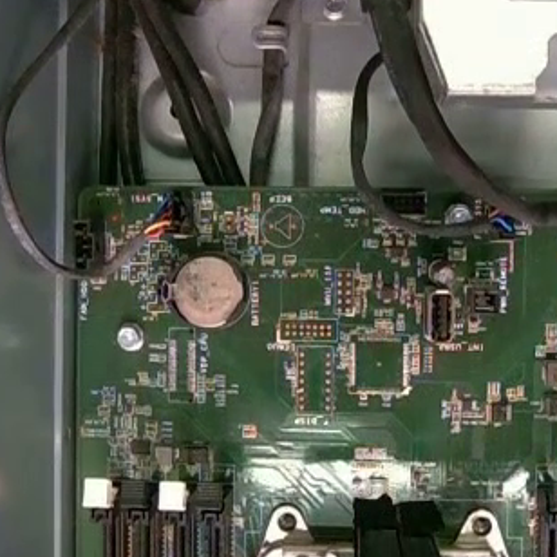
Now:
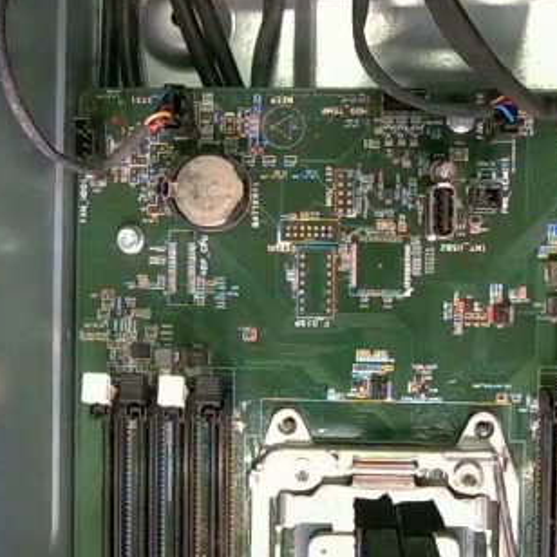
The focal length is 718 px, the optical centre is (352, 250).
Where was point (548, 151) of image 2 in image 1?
[546, 251]
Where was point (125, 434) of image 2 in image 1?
[126, 536]
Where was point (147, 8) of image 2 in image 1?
[146, 98]
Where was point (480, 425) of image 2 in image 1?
[478, 521]
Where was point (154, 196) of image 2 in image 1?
[154, 294]
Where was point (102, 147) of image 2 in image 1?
[102, 246]
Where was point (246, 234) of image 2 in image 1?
[246, 332]
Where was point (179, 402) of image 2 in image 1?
[180, 506]
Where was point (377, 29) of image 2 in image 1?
[375, 122]
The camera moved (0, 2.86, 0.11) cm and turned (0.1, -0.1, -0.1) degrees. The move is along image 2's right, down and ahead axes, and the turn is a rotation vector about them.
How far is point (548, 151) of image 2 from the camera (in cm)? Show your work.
In image 1: (546, 251)
Lens distortion: small
Corrected for the turn = (546, 251) rotated by (-0.1, 0.1, 0.1) degrees = (547, 253)
Disparity in y = 253 − 151 = 102 px
Pixels from centre = 253 − 250 = 3 px
Depth = (focal length × move down − pixels from centre × move ahead) ÷ disparity = (718 × 2.86 − 3 × 0.11) ÷ 102 = (2053.48 − 0.33) ÷ 102 = 2053.15 ÷ 102 = 20.1 cm
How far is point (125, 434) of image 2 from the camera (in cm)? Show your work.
In image 1: (126, 536)
Lens distortion: small
Corrected for the turn = (126, 536) rotated by (-0.1, 0.1, 0.1) degrees = (127, 537)
Disparity in y = 537 − 434 = 103 px
Pixels from centre = 537 − 250 = 287 px
Depth = (focal length × move down − pixels from centre × move ahead) ÷ disparity = (718 × 2.86 − 287 × 0.11) ÷ 103 = (2053.48 − 31.57) ÷ 103 = 2021.91 ÷ 103 = 19.6 cm
